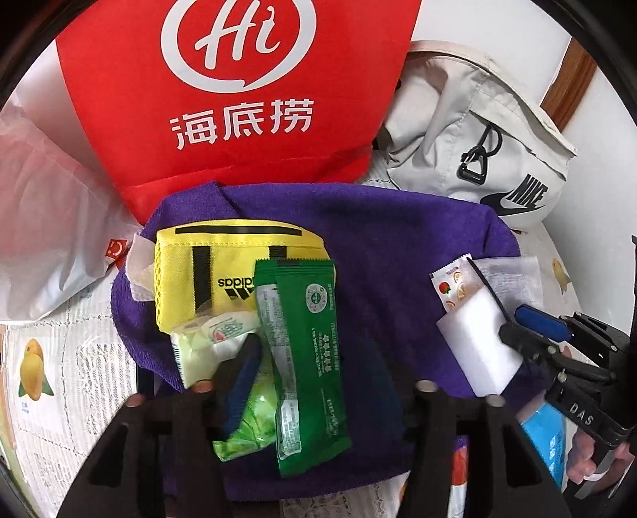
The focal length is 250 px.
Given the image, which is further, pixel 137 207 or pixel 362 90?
pixel 137 207

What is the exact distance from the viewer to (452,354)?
6.79 inches

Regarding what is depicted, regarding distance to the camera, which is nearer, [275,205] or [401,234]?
[275,205]

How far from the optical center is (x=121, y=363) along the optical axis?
13.5 centimetres

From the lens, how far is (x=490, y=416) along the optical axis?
2.17 inches

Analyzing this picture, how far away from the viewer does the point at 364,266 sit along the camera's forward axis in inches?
7.67

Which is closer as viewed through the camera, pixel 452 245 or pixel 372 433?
pixel 372 433

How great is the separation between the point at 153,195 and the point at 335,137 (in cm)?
15.3

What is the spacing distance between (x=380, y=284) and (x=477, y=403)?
5.13 inches

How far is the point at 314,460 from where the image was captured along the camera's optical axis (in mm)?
112

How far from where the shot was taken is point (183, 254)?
4.80 inches

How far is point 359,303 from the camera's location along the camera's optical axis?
180 mm

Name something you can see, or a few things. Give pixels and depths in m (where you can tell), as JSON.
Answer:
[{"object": "clear plastic bag", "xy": [43, 207]}, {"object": "purple towel", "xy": [398, 238], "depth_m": 0.212}, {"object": "red paper bag", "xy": [223, 99], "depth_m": 0.113}, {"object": "pale tissue pack", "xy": [203, 342], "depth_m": 0.099}, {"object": "bright green packet", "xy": [254, 422], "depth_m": 0.108}, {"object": "yellow pouch", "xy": [231, 255], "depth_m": 0.141}]

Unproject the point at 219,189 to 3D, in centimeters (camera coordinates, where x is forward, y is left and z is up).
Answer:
(16.8, 7.2, 6.6)

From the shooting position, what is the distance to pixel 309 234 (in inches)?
6.48

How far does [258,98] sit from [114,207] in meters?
0.161

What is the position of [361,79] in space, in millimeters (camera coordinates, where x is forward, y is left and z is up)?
(123, -31, 132)

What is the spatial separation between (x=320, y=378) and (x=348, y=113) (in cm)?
17.7
